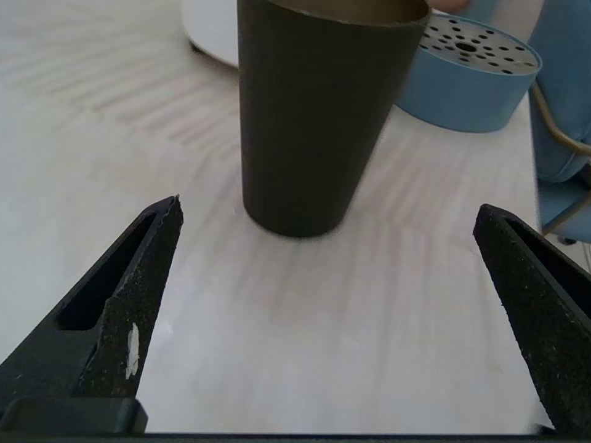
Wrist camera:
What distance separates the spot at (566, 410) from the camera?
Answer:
~0.077 metres
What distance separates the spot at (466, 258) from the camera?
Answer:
~0.218 metres
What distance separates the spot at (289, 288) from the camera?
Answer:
~0.188 metres
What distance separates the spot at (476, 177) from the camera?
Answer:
~0.278 metres
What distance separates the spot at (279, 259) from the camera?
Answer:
~0.199 metres
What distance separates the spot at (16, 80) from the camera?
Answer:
~0.292 metres
